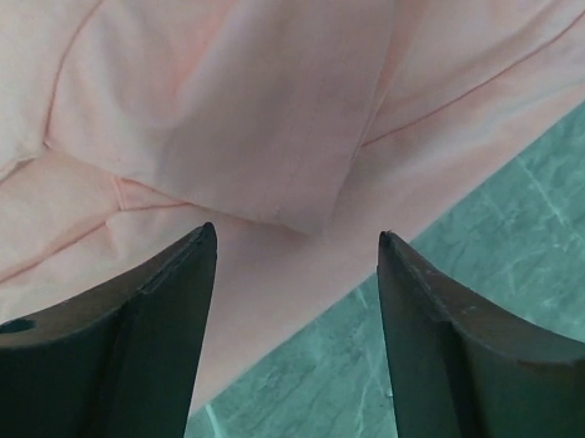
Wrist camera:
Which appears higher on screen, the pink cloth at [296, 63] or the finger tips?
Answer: The pink cloth at [296, 63].
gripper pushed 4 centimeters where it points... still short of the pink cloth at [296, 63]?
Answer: Yes.
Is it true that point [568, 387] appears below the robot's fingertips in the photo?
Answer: Yes.
